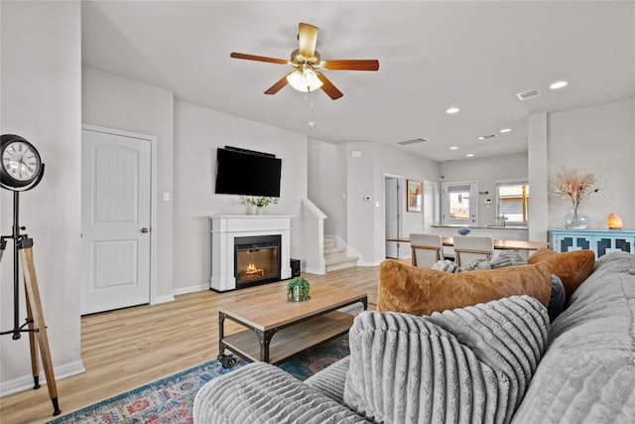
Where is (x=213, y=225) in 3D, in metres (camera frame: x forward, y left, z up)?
(4.36, 1.49, -0.20)

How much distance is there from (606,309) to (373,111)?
4199mm

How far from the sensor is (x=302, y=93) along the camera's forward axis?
389cm

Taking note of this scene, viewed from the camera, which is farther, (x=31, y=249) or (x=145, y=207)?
(x=145, y=207)

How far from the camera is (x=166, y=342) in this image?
2562 mm

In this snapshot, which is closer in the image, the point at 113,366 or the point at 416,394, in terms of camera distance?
the point at 416,394

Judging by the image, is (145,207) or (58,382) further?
(145,207)

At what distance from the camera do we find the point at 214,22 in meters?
2.46

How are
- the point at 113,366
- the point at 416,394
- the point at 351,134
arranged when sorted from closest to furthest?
the point at 416,394 → the point at 113,366 → the point at 351,134

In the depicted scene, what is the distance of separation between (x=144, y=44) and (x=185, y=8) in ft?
2.40

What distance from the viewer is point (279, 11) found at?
231 cm

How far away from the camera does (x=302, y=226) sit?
5688 millimetres

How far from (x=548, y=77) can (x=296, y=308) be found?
3709 mm

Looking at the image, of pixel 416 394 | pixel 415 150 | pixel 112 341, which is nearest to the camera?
pixel 416 394

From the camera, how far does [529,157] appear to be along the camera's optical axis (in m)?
4.70

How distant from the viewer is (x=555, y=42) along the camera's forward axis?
2711mm

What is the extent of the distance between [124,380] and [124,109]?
9.28ft

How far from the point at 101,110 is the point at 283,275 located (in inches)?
128

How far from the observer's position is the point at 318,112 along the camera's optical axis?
456cm

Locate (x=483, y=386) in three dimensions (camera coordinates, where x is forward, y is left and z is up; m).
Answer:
(0.56, -0.31, -0.32)

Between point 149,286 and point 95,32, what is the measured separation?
8.62 feet

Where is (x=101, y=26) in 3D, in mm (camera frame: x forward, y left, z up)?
(2506, 1784, 1534)

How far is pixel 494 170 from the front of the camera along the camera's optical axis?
8.01 meters
